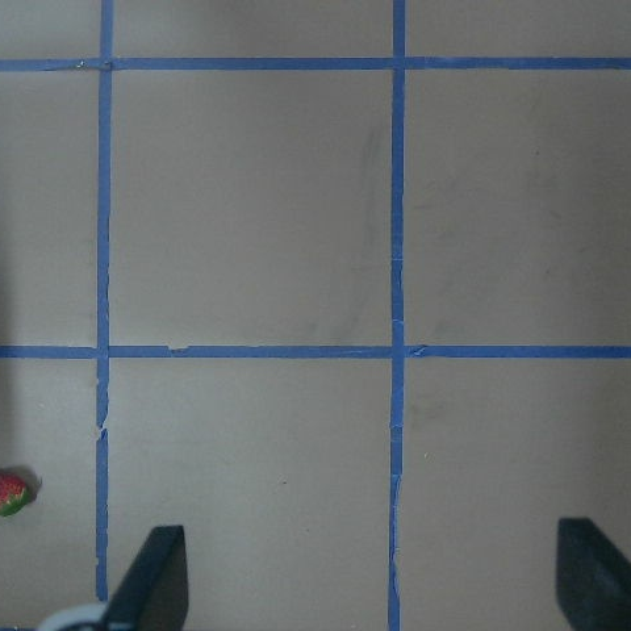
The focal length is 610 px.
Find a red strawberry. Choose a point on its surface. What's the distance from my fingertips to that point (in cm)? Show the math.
Where the fingertips would meet: at (367, 536), depth ≈ 16.0 cm
Red strawberry: at (5, 489), depth ≈ 48.7 cm
Ahead = object depth − fingertip depth = 48.7 − 16.0 = 32.7 cm
Right of the fingertips ≈ -26.4 cm
Down from the fingertips ≈ 8.0 cm
Straight-line distance = √(ahead² + right² + down²) = √(32.7² + (-26.4)² + 8.0²) = 42.8 cm
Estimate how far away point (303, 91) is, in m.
0.501
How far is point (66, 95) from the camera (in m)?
0.502
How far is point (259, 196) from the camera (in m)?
0.502
